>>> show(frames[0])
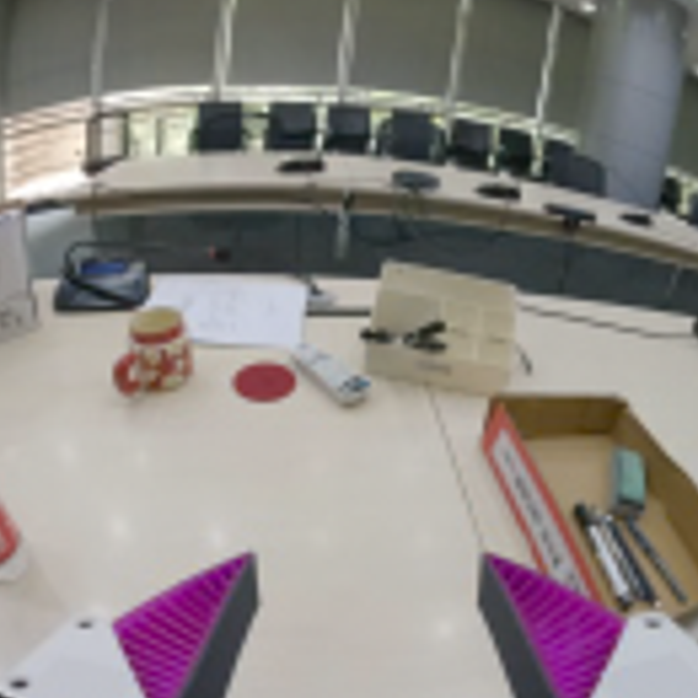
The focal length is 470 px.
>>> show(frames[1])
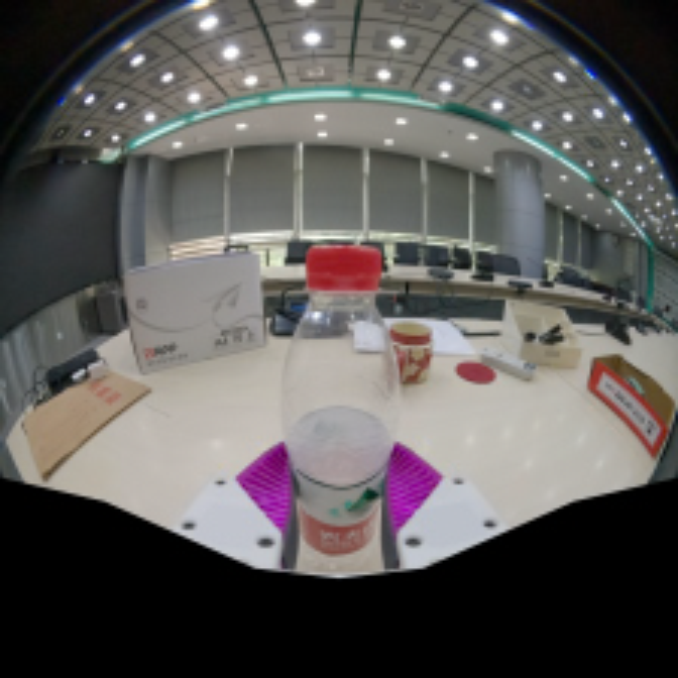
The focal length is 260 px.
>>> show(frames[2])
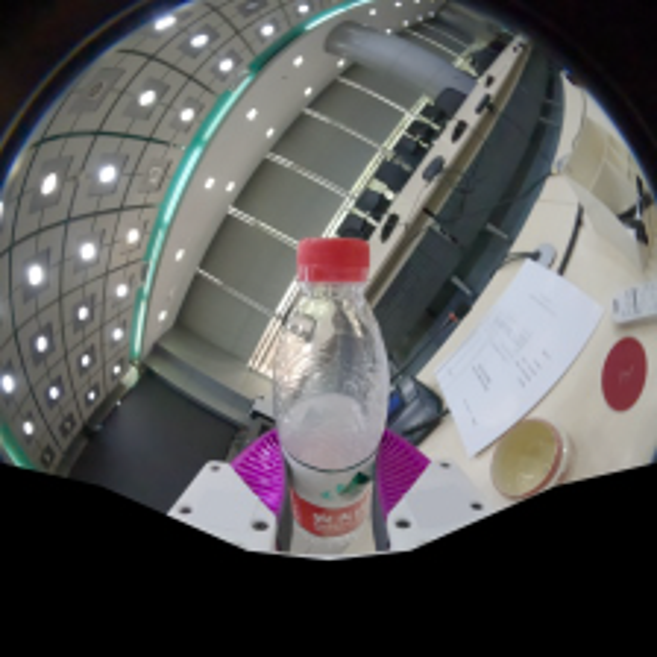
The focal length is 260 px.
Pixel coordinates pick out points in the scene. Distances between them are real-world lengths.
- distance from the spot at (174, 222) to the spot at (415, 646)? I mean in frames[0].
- My estimate is 2.2 m.
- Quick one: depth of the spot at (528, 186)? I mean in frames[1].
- The camera is 3.0 m from the spot at (528, 186).
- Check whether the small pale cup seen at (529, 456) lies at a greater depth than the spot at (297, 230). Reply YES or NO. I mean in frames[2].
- NO.
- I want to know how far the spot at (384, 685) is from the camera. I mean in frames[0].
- Estimated at 0.3 m.
